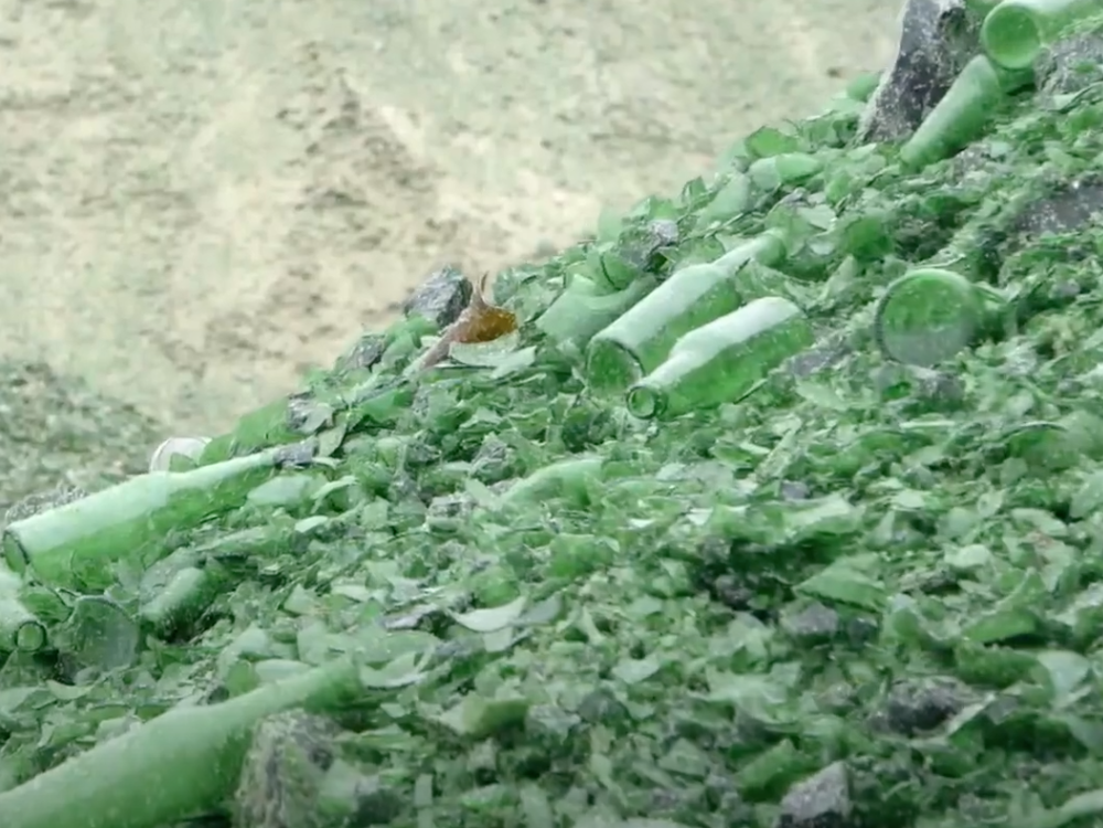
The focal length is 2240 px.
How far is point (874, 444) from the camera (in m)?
1.83
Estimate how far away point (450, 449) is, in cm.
214.9
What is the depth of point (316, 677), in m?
1.68
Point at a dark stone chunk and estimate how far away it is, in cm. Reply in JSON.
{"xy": [923, 704], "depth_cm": 154.0}
